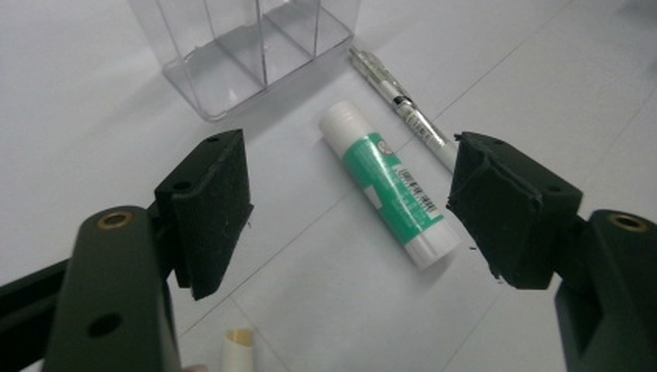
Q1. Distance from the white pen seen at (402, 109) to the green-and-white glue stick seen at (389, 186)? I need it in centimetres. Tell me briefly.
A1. 6.9 centimetres

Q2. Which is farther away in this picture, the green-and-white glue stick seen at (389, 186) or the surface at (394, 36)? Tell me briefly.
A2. Looks like the surface at (394, 36).

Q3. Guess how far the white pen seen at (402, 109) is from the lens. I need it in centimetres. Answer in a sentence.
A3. The depth is 21.2 centimetres.

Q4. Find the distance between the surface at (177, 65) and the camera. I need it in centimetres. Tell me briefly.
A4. Estimated at 17.7 centimetres.

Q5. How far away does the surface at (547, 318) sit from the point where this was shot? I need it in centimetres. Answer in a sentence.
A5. I'd estimate 16.7 centimetres.

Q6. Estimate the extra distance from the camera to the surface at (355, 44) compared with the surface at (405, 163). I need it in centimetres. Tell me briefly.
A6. 4.1 centimetres behind.

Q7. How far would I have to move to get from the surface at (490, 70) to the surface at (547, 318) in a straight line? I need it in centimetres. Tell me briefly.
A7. ~16.8 centimetres

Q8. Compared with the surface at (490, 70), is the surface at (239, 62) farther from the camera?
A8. No

